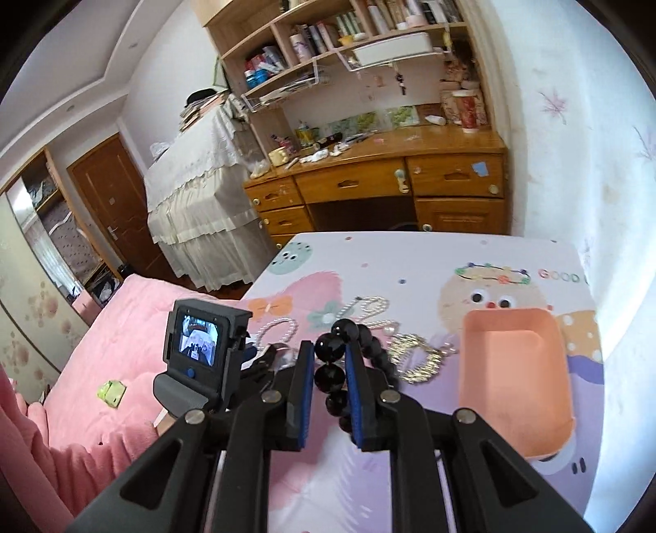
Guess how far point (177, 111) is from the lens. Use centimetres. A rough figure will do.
160 centimetres.
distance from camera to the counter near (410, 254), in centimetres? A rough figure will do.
45 centimetres.
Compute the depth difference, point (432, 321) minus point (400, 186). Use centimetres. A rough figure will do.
-50 centimetres.
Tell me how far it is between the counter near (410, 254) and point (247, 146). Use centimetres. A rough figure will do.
123 centimetres.
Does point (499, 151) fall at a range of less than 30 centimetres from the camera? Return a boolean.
False
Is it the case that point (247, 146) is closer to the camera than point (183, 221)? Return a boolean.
True
